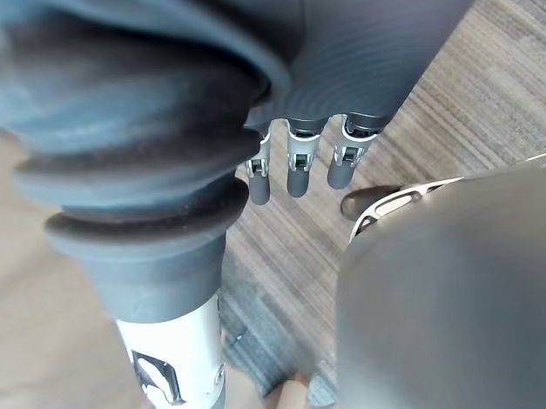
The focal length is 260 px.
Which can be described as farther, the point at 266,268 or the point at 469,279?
the point at 266,268

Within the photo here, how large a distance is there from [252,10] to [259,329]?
67.6 centimetres

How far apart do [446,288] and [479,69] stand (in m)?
0.576

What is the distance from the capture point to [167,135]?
47mm

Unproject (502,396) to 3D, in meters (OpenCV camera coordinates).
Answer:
(0.069, 0.058, 0.077)

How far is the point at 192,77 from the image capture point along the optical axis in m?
0.042

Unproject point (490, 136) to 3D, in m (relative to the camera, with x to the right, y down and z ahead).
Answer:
(0.403, -0.126, 0.501)

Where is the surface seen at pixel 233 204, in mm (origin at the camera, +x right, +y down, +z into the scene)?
(-10, 0, 66)

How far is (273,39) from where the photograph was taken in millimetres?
49

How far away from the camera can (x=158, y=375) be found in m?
0.071

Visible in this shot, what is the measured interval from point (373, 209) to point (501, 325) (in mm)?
111

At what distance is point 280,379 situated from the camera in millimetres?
619

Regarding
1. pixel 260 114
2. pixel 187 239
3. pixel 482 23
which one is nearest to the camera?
pixel 187 239

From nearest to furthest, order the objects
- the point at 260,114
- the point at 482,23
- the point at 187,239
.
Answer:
the point at 187,239
the point at 260,114
the point at 482,23

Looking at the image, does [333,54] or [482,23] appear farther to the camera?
[482,23]

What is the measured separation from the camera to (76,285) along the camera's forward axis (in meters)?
0.369

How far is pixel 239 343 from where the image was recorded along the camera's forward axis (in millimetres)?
642

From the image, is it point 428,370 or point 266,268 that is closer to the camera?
point 428,370

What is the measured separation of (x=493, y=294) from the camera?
3.91 inches

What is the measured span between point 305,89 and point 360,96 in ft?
0.059

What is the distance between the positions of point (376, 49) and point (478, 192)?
12.4cm

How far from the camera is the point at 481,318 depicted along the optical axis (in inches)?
3.75
